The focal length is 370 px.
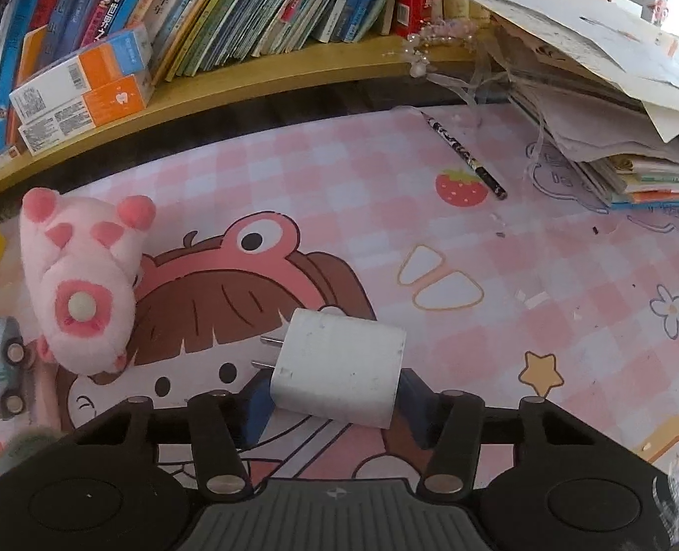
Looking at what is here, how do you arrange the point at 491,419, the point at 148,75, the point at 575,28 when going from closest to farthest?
the point at 491,419
the point at 575,28
the point at 148,75

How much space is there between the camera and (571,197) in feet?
0.78

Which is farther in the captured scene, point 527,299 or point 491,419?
point 527,299

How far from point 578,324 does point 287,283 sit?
169 mm

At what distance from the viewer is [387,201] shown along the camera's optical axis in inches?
9.51

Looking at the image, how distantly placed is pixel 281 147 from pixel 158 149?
0.19 meters

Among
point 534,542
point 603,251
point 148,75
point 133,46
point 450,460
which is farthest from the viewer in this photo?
point 148,75

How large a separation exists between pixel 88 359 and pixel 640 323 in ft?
1.02

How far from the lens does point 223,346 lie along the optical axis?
184mm

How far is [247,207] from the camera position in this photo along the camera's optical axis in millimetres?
247

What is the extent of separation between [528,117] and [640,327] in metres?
0.23

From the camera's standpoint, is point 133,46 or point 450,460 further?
point 133,46

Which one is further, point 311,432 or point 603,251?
point 603,251

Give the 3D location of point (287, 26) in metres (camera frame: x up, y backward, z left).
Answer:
(0.257, -0.316, 0.052)

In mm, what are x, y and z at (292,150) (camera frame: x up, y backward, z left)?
(101, -286, 37)

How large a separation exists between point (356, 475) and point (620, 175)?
0.871 ft

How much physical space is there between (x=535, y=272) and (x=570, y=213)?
2.87 inches

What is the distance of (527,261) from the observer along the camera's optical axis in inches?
8.08

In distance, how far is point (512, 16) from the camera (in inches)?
5.52

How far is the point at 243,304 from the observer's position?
199 mm

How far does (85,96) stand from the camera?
0.26 m

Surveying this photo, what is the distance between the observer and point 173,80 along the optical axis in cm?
32.3

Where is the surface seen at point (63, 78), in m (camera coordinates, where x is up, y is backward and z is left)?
(0.186, -0.232, 0.252)
